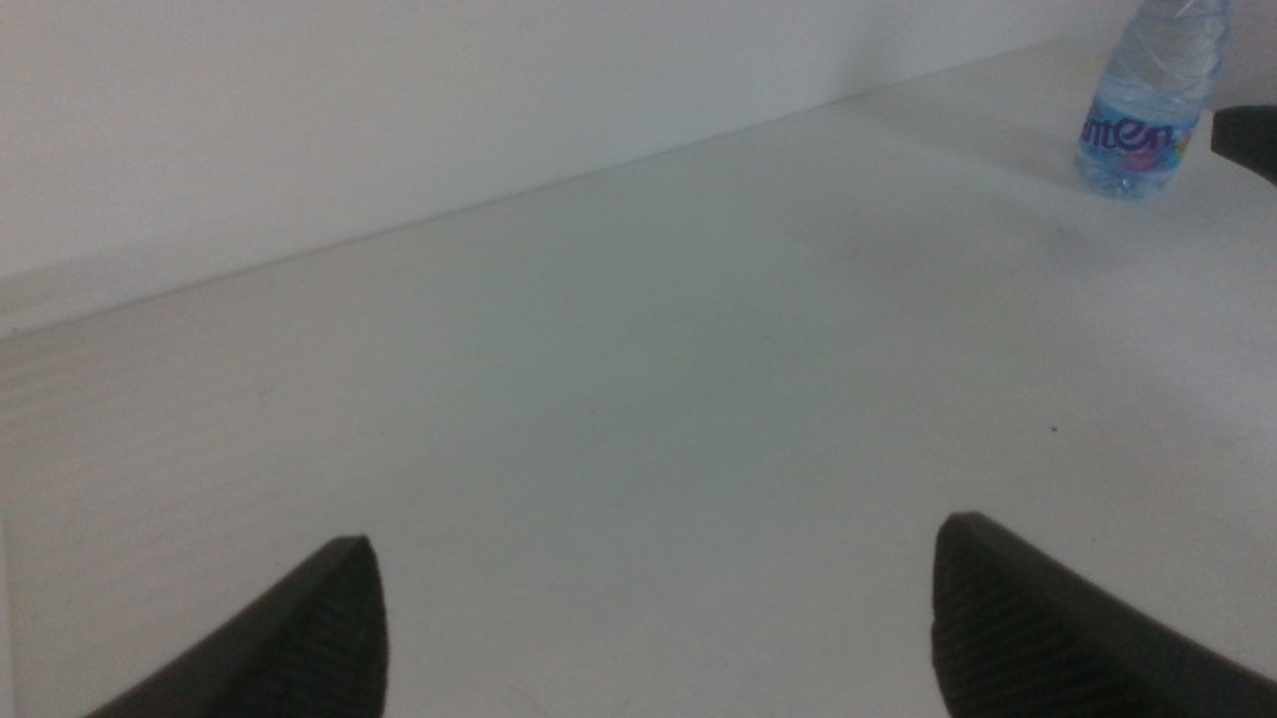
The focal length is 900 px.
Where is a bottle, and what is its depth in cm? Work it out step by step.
Location: (1160, 76)
Opposite edges: (1104, 71), (1199, 111)
Span in the image = √((1199 - 1104)² + (111 - 71)²) = 103 px
Physical span ≈ 6.3 cm
Distance from the camera = focal length × physical span / span in the image = 900 × 6.3 / 103 = 55.0 cm
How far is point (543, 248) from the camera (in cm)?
60.9
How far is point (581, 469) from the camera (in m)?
0.459
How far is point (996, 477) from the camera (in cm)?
44.1
